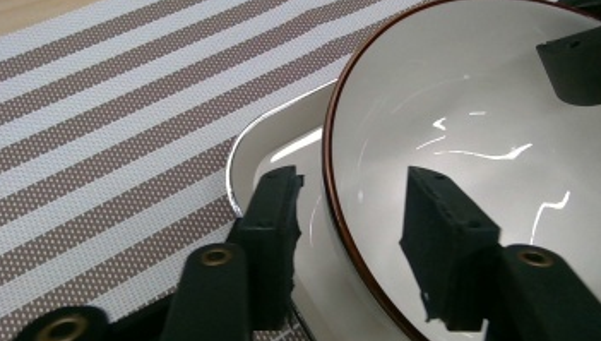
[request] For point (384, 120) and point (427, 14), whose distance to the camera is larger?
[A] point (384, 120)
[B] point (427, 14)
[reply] A
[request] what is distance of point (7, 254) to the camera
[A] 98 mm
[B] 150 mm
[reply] B
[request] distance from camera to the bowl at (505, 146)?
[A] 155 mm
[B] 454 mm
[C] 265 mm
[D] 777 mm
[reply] A
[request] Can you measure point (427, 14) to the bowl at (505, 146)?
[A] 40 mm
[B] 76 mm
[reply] B
